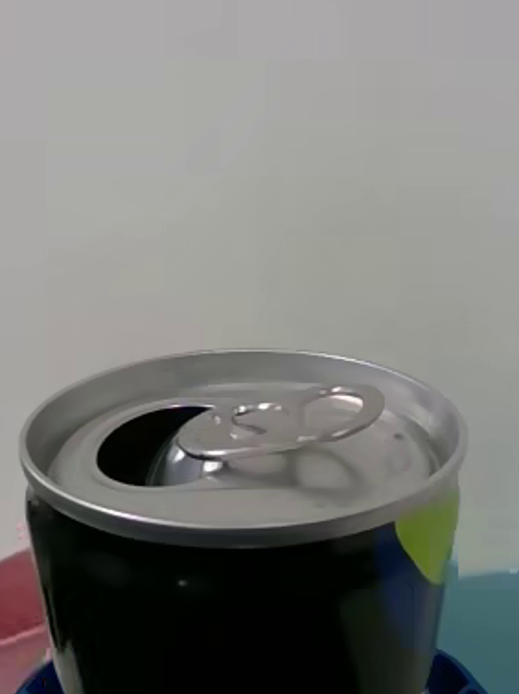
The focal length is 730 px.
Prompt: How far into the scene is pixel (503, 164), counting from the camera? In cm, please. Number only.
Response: 32.5

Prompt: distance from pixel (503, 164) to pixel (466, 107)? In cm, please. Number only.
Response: 3.0

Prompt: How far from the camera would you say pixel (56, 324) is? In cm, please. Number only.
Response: 54.7

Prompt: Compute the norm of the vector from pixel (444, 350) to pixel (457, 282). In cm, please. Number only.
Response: 3.5

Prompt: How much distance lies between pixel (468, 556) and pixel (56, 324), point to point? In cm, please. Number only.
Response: 33.8

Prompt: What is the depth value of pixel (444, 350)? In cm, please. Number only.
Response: 36.2

